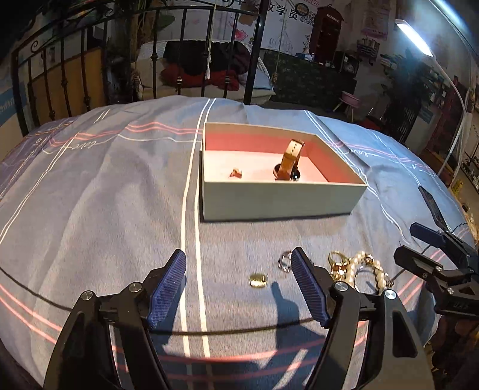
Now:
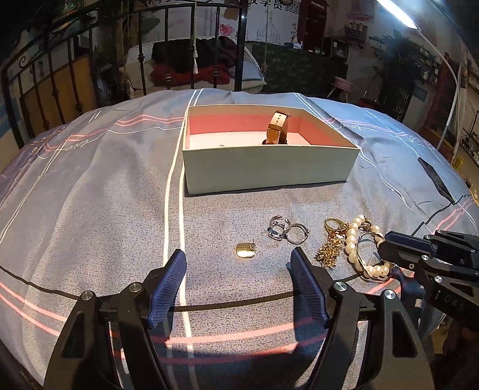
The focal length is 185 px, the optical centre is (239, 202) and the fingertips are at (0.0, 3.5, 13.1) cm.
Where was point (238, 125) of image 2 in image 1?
[252, 145]
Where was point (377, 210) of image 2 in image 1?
[376, 244]
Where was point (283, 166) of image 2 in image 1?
[296, 201]
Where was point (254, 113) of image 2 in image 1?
[269, 135]
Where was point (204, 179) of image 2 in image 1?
[221, 207]
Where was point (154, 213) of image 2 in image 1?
[170, 237]
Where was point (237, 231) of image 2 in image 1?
[251, 261]
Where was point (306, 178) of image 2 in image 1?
[314, 211]
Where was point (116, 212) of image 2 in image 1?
[131, 232]
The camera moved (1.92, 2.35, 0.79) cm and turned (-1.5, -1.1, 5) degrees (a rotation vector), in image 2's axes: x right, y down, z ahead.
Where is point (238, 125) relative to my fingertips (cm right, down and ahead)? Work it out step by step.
Same point in image 1: (252, 145)
Lens distortion: too large to triangulate
Depth by eye ≈ 28.1 cm
Right of the camera ≈ -0.1 cm
Down from the camera ≈ -12.4 cm
From the fingertips = (right, down, depth) - fingertips = (-0.1, -12.4, 28.1) - (0.0, 3.5, 13.1) = (-0.1, -15.9, 15.0) cm
Would the fingertips close on that exact spot? no
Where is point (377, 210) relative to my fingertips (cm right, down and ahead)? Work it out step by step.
Same point in image 1: (376, 244)
Lens distortion: too large to triangulate
Depth by eye ≈ 17.1 cm
Right of the camera ≈ 16.1 cm
Down from the camera ≈ 1.0 cm
From the fingertips = (right, down, depth) - fingertips = (16.1, 1.0, 17.1) - (0.0, 3.5, 13.1) = (16.1, -2.5, 4.0) cm
Would the fingertips close on that exact spot? no
